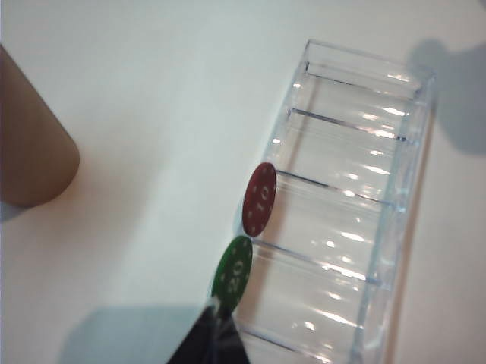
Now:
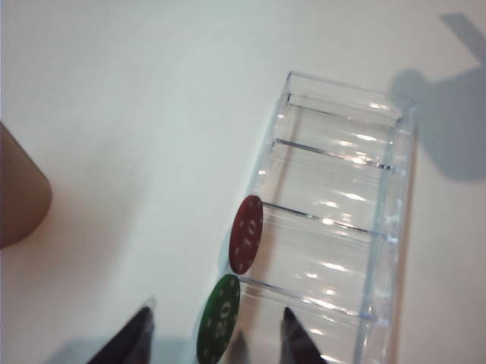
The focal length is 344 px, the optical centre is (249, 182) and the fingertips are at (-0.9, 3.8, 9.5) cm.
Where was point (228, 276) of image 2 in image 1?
[241, 237]
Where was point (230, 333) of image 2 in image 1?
[242, 289]
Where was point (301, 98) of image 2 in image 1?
[319, 67]
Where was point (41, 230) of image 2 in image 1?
[69, 190]
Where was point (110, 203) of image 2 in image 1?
[133, 167]
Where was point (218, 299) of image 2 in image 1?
[231, 257]
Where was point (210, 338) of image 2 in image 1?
[223, 292]
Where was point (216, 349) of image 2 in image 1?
[229, 302]
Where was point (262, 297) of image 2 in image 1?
[273, 259]
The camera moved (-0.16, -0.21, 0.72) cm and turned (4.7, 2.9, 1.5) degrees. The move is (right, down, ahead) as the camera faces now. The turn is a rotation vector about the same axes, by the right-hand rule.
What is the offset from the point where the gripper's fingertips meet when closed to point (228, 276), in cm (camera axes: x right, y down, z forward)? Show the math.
Same point in image 1: (241, 237)
Lens distortion: small
Without the rotation = (241, 237) rotated by (-4.7, -2.9, -1.5) degrees = (225, 267)
Parallax in y = 267 - 276 = -9 px, too small to triangulate
Depth ≈ 14.8 cm
Right of the camera = (x - centre x) · depth / focal length = (228 - 249) · 14.8 / 344 = -0.9 cm
Down from the camera = (y - centre y) · depth / focal length = (276 - 182) · 14.8 / 344 = 4.0 cm
Offset = (right, down, depth) - fingertips = (-0.9, 4.0, 14.8) - (-0.9, 3.8, 9.5) = (0.0, 0.2, 5.3) cm
Between the fingers? no
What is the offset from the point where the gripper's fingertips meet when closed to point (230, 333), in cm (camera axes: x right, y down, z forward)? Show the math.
Same point in image 1: (242, 289)
Lens distortion: small, but the point shifts too little to triangulate reliably
Depth ≈ 15.9 cm
Right of the camera = (x - centre x) · depth / focal length = (230 - 249) · 15.9 / 344 = -0.9 cm
Down from the camera = (y - centre y) · depth / focal length = (333 - 182) · 15.9 / 344 = 7.0 cm
Offset = (right, down, depth) - fingertips = (-0.9, 7.0, 15.9) - (-0.9, 3.8, 9.5) = (0.0, 3.2, 6.4) cm
Between the fingers? no
